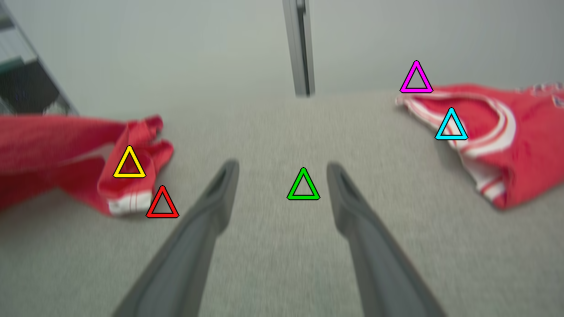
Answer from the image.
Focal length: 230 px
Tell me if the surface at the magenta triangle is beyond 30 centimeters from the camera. Yes.
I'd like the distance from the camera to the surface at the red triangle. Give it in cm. 23.1 centimeters.
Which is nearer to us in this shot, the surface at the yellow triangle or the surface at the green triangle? The surface at the green triangle.
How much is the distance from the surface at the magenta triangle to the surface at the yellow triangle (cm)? 68.1 centimeters.
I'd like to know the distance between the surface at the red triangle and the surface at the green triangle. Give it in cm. 14.7 centimeters.
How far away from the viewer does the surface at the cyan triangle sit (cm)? 22.0 centimeters.
